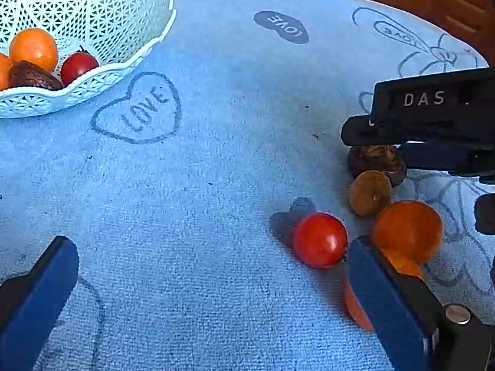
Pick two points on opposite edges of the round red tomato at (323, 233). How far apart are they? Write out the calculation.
True span ≈ 2.7 cm
Edges: (305, 264), (334, 216)
Span in pixels = √((334 - 305)² + (264 - 216)²) = 56 px
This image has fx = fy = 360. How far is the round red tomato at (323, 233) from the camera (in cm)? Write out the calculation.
Depth = focal length · true span / span in pixels = 360 · 2.7 / 56 = 17.4 cm
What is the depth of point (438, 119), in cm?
12.9
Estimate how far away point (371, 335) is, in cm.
14.0
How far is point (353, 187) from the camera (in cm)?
20.0
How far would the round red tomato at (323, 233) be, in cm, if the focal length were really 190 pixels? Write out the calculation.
Depth = focal length · true span / span in pixels = 190 · 2.7 / 56 = 9.2 cm
